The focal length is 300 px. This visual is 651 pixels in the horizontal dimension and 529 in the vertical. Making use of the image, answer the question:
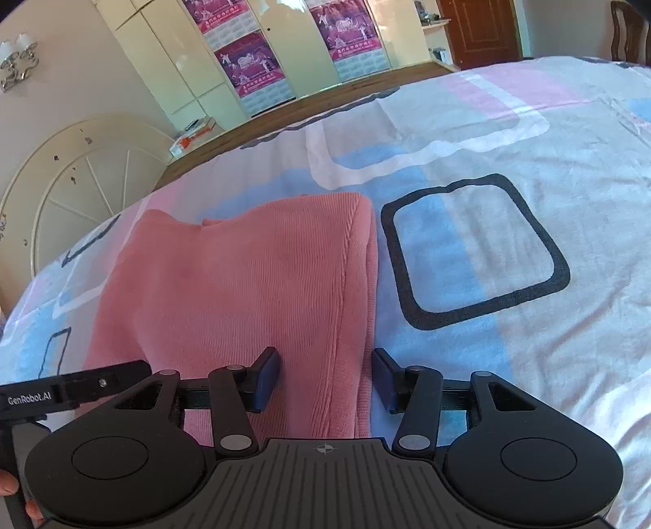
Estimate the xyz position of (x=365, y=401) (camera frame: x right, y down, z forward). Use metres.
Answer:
(0.017, 0.051, 0.122)

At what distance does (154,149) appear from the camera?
1731mm

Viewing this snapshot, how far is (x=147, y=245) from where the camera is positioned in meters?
0.222

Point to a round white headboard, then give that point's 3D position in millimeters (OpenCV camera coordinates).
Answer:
(81, 179), at (-1256, -526, 1115)

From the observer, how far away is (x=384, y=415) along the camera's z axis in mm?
122

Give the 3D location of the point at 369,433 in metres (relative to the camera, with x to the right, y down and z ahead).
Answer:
(0.018, 0.064, 0.116)

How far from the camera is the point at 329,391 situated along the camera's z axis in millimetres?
120

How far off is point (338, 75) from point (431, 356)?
2.308m

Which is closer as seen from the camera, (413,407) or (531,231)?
(413,407)

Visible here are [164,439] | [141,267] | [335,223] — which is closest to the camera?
[164,439]

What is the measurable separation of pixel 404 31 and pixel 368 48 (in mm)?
310

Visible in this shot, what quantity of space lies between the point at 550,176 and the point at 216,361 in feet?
0.858

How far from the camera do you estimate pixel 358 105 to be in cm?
35.8

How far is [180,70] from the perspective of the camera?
1675 mm

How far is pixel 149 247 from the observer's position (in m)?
0.221

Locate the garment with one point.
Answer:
(243, 285)

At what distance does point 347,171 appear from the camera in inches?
10.63

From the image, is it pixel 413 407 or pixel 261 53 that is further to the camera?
pixel 261 53

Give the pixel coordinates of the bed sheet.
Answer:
(508, 203)

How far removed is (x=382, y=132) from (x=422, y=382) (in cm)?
28.0
